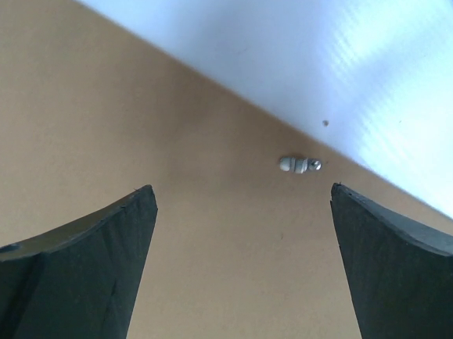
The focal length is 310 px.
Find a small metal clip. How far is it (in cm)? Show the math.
Location: (295, 165)
Endpoints: (279, 165), (321, 165)
Size in pixels = 321 - 279 = 42 px
Physical size ≈ 2.3 cm
Depth = focal length * physical size / size in pixels = 310 * 2.3 / 42 = 17.0 cm
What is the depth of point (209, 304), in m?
0.223
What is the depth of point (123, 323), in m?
0.109
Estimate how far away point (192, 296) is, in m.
0.222
